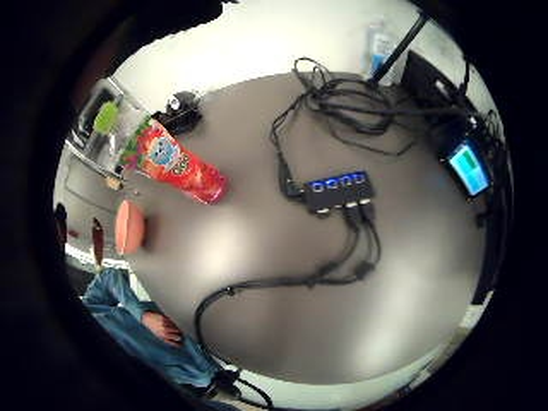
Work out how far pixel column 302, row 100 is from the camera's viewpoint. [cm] 24.1 centimeters
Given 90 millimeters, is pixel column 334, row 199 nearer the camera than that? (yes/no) No
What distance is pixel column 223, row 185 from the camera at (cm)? 20.4 centimeters
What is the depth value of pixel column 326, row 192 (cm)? 16.0 centimeters
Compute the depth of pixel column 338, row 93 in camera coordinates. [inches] 8.6 inches
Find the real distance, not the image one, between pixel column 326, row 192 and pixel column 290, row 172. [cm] 6.1 centimeters
